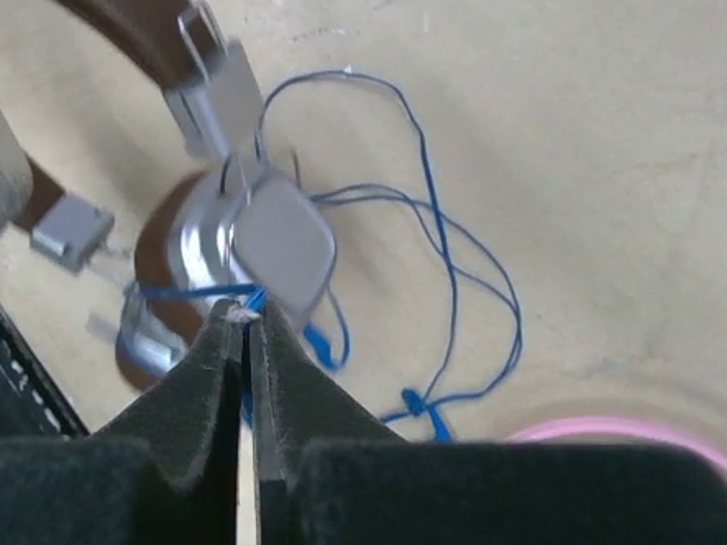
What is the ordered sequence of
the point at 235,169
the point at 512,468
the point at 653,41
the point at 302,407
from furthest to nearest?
1. the point at 653,41
2. the point at 235,169
3. the point at 302,407
4. the point at 512,468

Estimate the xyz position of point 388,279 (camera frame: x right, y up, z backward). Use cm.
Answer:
(1.1, -0.3, -36.3)

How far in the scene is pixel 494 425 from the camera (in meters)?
0.36

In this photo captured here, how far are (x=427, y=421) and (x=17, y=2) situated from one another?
12.64 inches

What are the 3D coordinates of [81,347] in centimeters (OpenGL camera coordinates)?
(-15.6, -4.2, -37.8)

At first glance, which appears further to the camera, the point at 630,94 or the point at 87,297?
the point at 87,297

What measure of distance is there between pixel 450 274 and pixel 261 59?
0.480 ft

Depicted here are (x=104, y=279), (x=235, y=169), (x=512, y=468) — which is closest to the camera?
(x=512, y=468)

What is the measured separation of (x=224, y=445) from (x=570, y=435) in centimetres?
30.1

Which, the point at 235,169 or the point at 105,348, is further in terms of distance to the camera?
the point at 105,348

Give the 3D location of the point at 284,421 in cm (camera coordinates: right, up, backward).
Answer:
(-0.9, -1.7, -8.4)

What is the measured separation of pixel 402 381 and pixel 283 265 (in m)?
0.13

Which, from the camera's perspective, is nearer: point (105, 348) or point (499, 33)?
point (499, 33)

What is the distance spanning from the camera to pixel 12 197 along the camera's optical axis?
10.0 cm

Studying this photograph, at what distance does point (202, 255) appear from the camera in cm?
24.5

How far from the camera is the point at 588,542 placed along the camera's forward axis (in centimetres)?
3.4

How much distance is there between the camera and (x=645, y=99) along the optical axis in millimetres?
350

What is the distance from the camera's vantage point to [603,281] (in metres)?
0.35

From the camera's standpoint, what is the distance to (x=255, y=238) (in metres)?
0.25

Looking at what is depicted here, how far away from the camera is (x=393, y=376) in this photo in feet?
1.19

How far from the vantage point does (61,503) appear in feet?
0.10

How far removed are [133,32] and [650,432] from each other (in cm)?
28.5

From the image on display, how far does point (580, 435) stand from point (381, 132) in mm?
172
